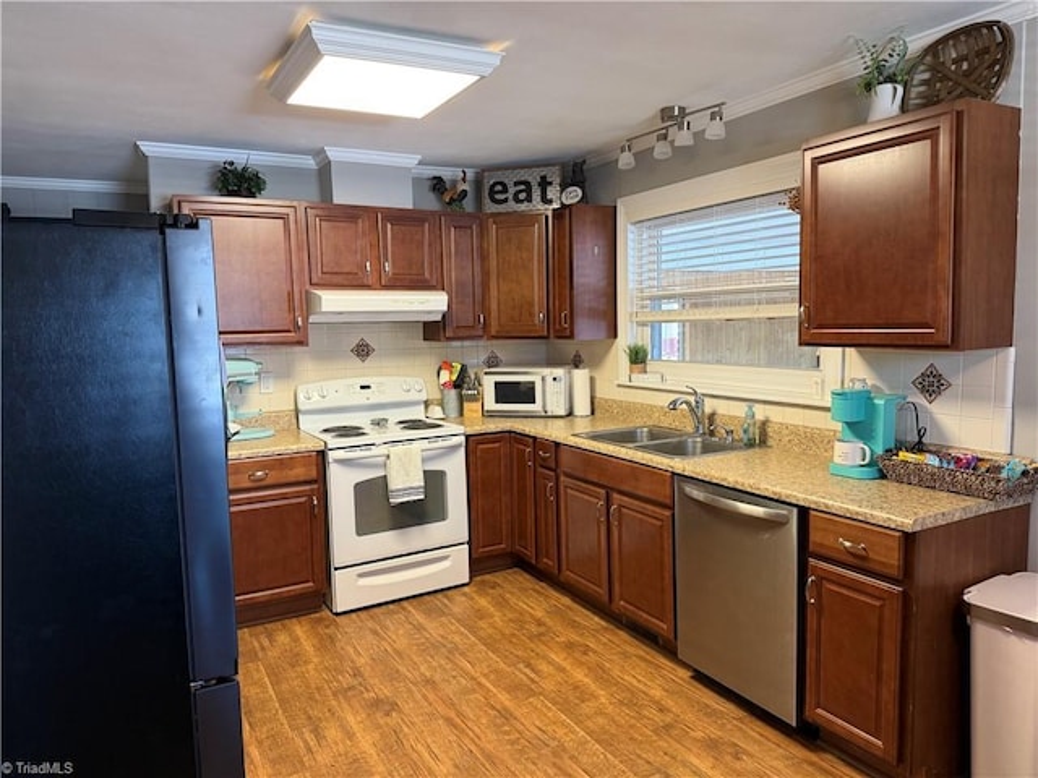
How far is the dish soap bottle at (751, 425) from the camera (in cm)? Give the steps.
Opposite edges: (750, 403), (749, 446)
Physical size ≈ 19.4 cm
Size in pixels = √((750 - 749)² + (446 - 403)²) = 43 px
Focal length ≈ 720 px
Depth = focal length × physical size / size in pixels = 720 × 19.4 / 43 = 324.8 cm
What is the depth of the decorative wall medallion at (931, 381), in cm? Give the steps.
Opposite edges: (920, 372), (941, 395)
Physical size ≈ 11.2 cm
Size in pixels = √((941 - 920)² + (395 - 372)²) = 31 px
Depth = focal length × physical size / size in pixels = 720 × 11.2 / 31 = 260.1 cm
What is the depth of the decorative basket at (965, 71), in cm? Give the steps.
Opposite edges: (907, 70), (1014, 56)
Physical size ≈ 35.0 cm
Size in pixels = √((1014 - 907)² + (70 - 56)²) = 108 px
Depth = focal length × physical size / size in pixels = 720 × 35.0 / 108 = 233.3 cm
